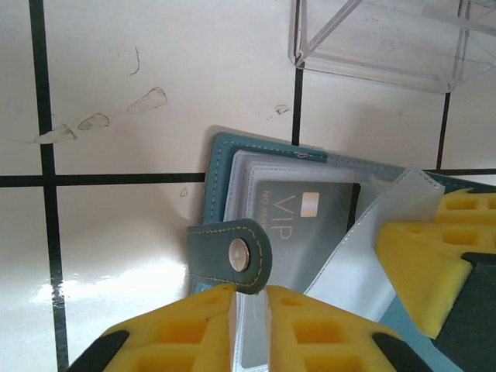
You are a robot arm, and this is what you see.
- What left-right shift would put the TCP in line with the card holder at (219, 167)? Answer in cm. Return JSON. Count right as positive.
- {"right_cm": -1.3}
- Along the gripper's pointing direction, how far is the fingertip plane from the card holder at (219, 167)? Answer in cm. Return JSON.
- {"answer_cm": 4.8}
